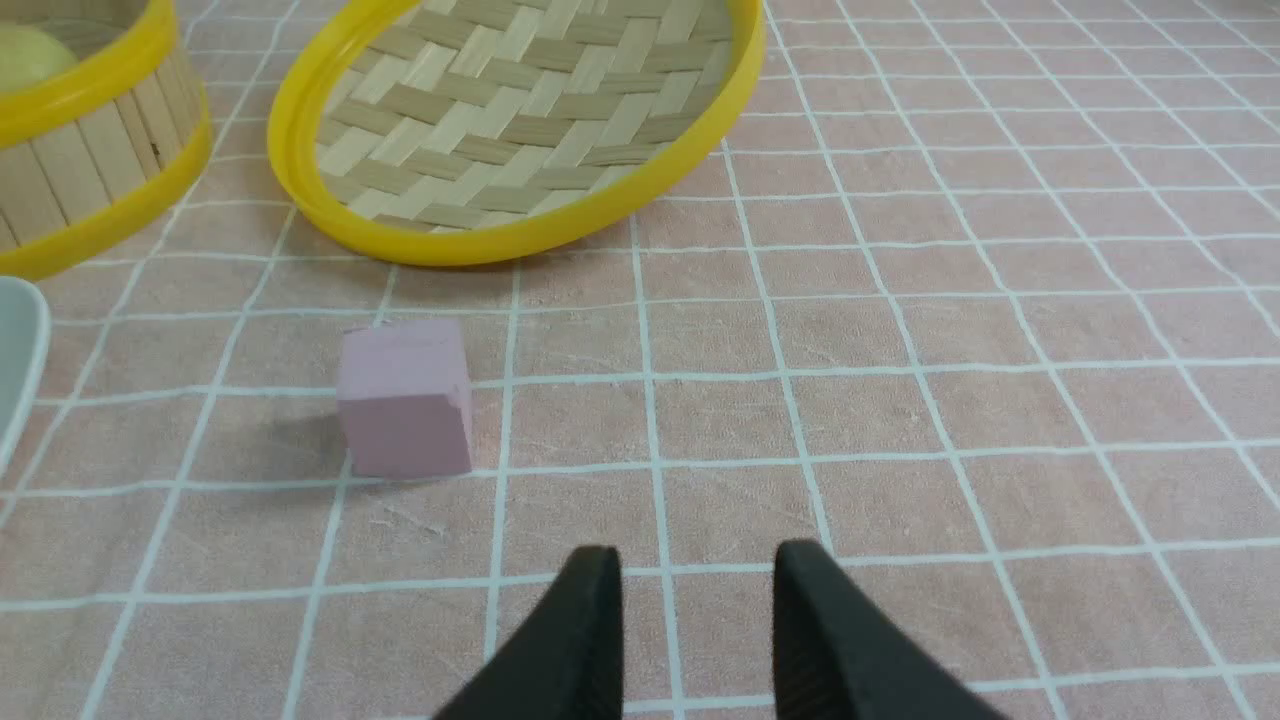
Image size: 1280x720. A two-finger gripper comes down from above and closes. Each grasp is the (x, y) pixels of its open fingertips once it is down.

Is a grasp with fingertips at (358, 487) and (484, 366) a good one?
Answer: Yes

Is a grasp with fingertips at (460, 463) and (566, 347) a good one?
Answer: No

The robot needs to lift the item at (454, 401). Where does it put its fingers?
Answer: [[322, 426], [505, 411]]

